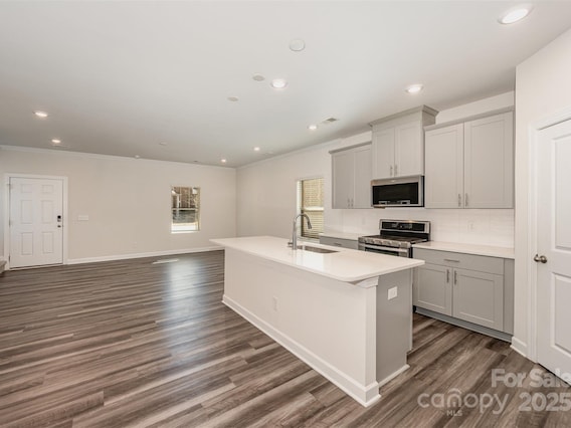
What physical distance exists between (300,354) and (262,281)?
85 cm

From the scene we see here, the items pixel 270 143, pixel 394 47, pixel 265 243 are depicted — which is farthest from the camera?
pixel 270 143

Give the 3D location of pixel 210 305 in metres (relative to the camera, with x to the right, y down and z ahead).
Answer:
(-1.04, 1.26, 3.62)

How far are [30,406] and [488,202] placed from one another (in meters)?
4.47

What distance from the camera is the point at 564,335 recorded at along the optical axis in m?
2.20

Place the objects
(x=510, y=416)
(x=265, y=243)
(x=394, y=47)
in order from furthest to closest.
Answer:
(x=265, y=243) → (x=394, y=47) → (x=510, y=416)

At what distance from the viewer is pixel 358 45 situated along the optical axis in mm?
2199

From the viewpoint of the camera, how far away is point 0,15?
1756mm

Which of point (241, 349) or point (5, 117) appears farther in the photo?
point (5, 117)

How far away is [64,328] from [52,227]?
420cm

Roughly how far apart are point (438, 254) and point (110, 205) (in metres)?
7.11

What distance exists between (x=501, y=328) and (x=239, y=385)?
2.64 m

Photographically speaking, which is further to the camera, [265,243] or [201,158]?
[201,158]

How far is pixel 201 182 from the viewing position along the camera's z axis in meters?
7.99

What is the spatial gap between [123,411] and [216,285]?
9.38 ft

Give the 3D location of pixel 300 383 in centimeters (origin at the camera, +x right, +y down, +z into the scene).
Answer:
(11, 131, 207)

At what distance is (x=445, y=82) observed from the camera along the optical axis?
9.57 feet

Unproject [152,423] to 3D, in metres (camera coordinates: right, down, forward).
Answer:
(-0.84, 1.31, 1.63)

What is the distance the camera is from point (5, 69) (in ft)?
7.97

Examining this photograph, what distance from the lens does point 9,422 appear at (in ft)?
5.21

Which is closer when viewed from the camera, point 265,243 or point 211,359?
point 211,359

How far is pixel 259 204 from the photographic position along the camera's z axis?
7492 millimetres

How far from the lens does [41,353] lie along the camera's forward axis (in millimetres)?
2388
